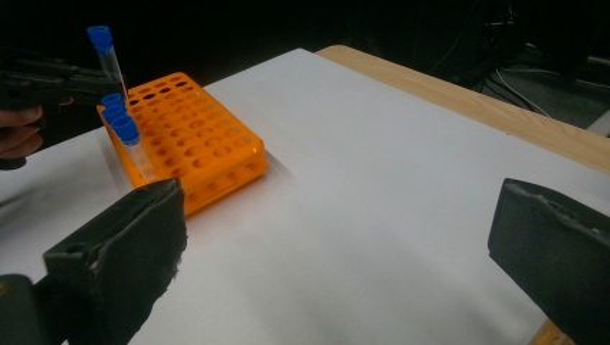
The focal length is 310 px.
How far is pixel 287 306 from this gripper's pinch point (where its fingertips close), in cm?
15.9

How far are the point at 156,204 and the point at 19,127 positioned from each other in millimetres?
314

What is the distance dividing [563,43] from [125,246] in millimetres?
1883

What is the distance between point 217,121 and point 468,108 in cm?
34.0

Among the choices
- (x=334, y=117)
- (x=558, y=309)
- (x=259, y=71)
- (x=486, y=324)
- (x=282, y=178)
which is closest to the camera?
(x=558, y=309)

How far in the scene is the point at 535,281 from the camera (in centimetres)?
7.1

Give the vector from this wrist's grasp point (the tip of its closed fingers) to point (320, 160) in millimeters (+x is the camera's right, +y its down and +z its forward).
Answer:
(9, -20, 245)

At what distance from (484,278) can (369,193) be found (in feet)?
0.40

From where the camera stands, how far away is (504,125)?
1.316 feet

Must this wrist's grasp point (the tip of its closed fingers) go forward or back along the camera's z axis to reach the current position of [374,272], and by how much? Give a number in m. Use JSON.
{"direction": "forward", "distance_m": 0.138}

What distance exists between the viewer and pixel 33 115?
26.6cm

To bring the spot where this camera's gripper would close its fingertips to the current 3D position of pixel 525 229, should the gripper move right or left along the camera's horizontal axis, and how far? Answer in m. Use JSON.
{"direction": "right", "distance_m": 0.044}

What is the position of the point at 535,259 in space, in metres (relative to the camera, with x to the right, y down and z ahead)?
(0.053, 0.020, 0.071)

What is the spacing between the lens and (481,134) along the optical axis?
0.36 meters

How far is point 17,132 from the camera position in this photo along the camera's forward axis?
0.934 feet

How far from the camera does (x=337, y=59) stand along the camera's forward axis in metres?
0.59

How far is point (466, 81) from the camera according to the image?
5.001ft

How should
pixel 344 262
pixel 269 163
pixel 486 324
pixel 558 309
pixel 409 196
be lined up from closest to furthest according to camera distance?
pixel 558 309
pixel 486 324
pixel 344 262
pixel 409 196
pixel 269 163

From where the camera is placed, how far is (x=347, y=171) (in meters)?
0.34

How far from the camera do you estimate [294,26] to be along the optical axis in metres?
1.31

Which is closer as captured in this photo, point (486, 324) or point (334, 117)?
point (486, 324)

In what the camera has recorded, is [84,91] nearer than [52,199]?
Yes

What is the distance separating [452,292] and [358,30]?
4.982ft

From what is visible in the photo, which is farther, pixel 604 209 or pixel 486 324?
pixel 604 209

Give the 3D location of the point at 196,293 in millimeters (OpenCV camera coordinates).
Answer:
(-88, 99, 253)

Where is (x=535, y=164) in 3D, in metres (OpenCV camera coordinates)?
(0.237, -0.008, 0.317)

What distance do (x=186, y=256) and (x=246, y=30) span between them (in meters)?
1.06
